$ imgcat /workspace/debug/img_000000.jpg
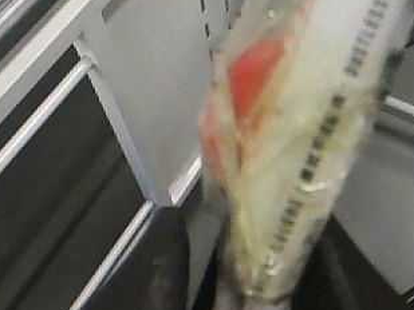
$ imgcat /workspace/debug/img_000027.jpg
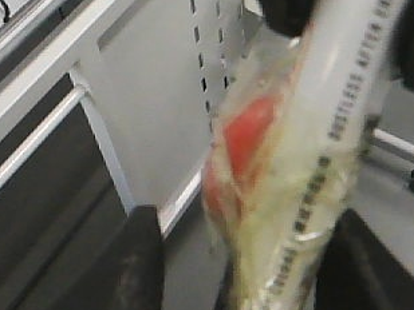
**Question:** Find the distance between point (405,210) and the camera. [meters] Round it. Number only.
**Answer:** 1.25

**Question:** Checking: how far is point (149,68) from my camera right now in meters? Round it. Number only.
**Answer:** 0.59

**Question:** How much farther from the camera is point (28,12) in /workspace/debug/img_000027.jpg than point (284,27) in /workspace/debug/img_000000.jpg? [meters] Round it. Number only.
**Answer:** 0.32

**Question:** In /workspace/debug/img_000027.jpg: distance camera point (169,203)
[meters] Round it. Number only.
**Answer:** 0.78

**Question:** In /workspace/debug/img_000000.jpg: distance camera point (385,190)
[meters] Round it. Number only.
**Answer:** 1.23

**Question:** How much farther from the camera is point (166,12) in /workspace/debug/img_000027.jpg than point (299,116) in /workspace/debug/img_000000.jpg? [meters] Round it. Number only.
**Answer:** 0.49

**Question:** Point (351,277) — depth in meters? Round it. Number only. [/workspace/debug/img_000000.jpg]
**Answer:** 0.09

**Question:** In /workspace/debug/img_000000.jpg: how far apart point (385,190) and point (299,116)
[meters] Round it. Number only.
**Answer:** 1.20

